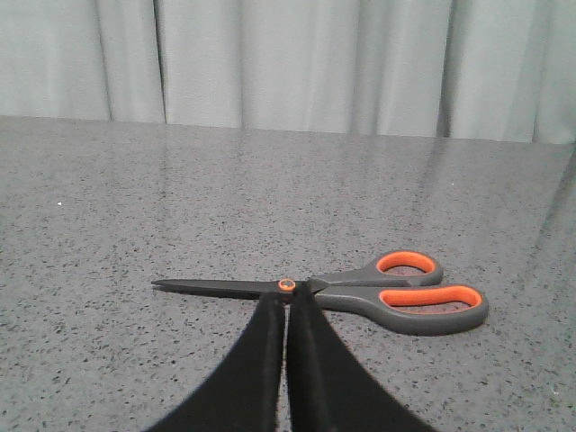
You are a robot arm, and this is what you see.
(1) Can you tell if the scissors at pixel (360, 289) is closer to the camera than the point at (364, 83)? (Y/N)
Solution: Y
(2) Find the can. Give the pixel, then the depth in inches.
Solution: There isn't a can in this view.
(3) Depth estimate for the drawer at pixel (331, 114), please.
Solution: No drawer in view, so I can't say.
